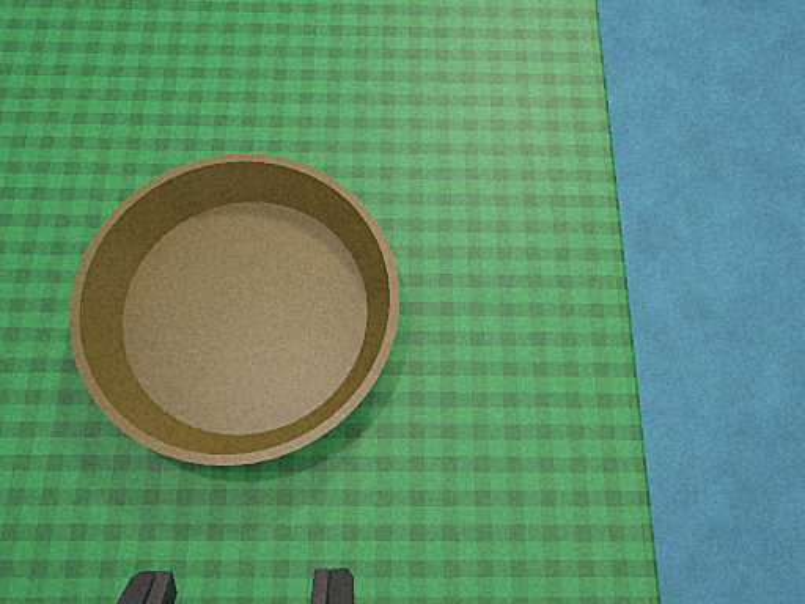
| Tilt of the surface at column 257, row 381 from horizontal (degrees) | 0 |
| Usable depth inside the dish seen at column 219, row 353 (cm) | 2 |
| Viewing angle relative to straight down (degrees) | 18 |
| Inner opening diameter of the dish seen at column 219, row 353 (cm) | 11 |
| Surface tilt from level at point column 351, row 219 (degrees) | 64 |
